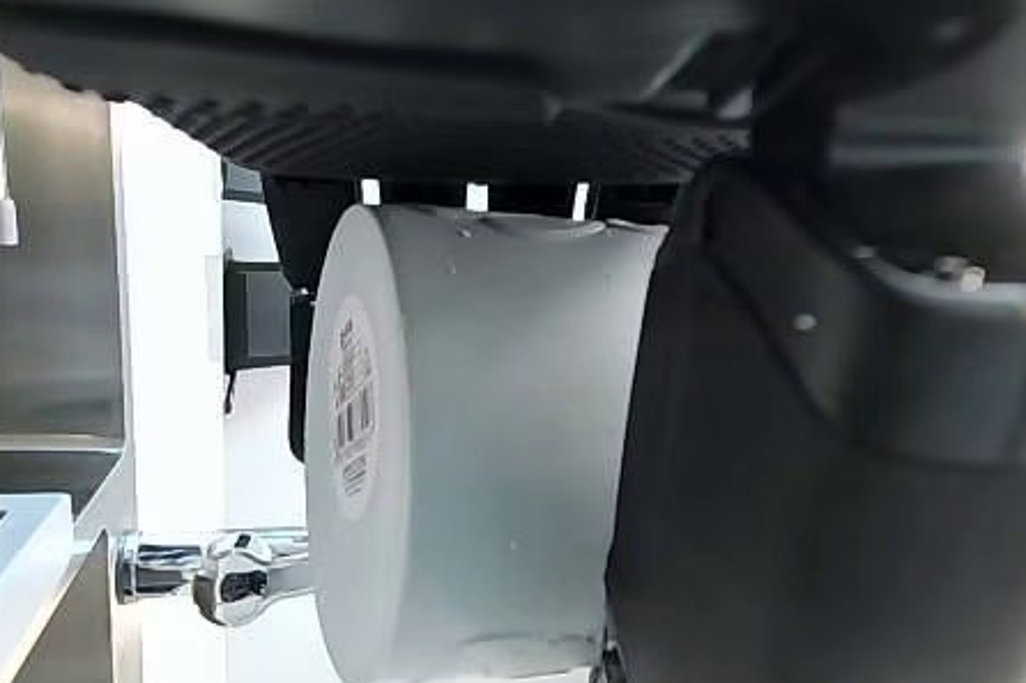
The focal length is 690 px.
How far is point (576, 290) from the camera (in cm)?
8.1
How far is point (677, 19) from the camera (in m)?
0.045
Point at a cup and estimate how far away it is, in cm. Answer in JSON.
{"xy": [456, 463], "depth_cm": 7.2}
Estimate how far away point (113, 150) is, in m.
0.375
